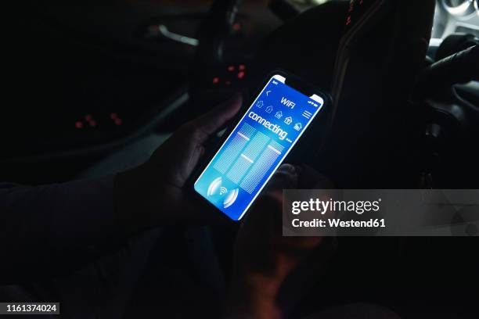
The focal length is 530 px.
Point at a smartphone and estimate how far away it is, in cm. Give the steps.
Position in the image: (258, 143)
Edge pixels: (213, 204), (304, 84)
Apparent span = sqrt((304 - 213)^2 + (204 - 84)^2) = 151 px
Actual span ≈ 13.4 cm
Depth = focal length * actual span / apparent span = 530 * 13.4 / 151 = 47.0 cm
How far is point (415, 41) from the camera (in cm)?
38.5
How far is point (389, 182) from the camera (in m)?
0.459
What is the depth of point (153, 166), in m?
0.472
